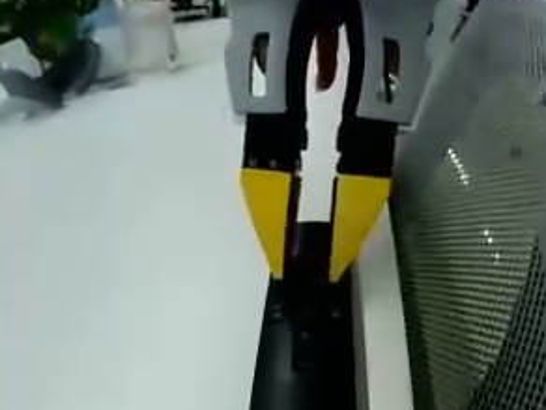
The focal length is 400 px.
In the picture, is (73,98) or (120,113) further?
(73,98)

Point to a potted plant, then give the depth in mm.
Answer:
[42, 2], 495 mm

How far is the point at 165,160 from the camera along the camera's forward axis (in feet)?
1.077

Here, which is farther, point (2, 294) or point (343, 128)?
point (2, 294)

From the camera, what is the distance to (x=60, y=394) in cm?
14.2

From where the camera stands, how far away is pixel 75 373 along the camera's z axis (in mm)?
152

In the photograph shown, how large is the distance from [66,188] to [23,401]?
202 mm

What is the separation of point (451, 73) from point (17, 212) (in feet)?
1.135

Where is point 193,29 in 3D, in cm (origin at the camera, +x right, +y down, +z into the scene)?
(-26.6, -58.2, 119.8)

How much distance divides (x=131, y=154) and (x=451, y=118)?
0.268 metres

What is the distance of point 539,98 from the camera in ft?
0.567

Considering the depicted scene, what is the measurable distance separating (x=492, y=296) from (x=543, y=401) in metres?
0.060

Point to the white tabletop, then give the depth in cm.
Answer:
(6, 339), 16.8 cm

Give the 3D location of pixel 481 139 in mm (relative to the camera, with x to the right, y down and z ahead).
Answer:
(121, -42, 208)

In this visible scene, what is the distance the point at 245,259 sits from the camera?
21.3 cm

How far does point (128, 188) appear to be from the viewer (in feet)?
0.956

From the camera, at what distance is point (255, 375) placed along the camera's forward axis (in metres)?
0.140

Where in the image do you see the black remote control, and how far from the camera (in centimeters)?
(298, 395), 12.2 centimeters

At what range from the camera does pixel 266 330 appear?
15.2cm

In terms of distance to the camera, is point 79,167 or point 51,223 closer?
point 51,223
